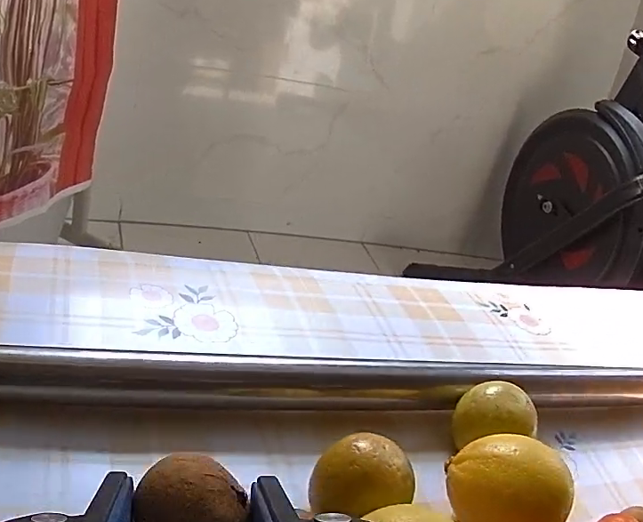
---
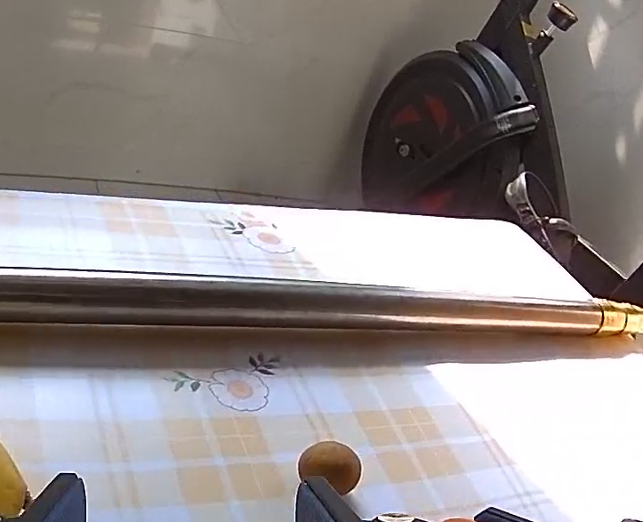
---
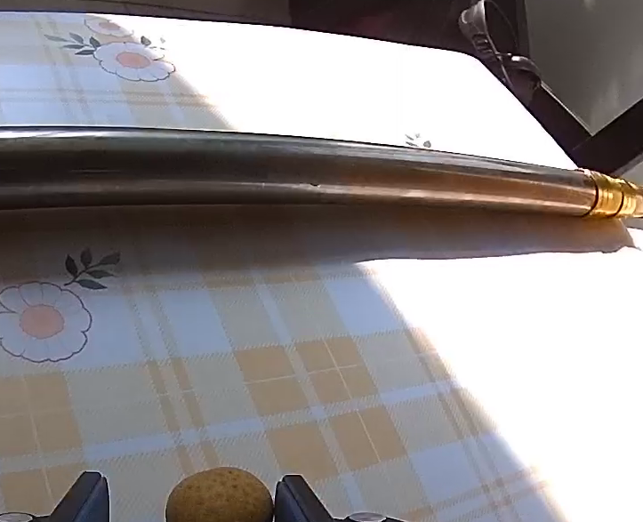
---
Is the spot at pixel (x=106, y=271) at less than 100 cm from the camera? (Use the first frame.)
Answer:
yep
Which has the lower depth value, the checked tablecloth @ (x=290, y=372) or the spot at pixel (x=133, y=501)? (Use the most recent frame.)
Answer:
spot at pixel (x=133, y=501)
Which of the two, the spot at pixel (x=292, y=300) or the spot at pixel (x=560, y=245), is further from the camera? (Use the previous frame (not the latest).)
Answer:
spot at pixel (x=560, y=245)
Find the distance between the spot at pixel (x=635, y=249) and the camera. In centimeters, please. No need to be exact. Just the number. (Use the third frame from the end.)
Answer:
120
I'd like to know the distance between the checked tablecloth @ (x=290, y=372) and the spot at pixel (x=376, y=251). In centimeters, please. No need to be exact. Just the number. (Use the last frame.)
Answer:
8
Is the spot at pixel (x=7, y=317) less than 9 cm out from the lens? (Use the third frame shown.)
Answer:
nope
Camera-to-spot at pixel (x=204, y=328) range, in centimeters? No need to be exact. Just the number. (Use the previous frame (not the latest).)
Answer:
36
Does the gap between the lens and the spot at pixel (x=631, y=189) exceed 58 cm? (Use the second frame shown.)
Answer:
yep
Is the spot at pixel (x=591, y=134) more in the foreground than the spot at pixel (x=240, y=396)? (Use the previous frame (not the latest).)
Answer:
nope
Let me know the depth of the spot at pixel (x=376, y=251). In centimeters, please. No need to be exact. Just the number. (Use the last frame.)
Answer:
28
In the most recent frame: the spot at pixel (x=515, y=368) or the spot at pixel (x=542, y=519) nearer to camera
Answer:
spot at pixel (x=542, y=519)
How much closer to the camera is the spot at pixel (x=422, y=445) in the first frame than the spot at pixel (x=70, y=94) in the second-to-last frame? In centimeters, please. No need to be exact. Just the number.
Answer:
96
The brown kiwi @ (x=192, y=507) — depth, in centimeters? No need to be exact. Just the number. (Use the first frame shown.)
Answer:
13
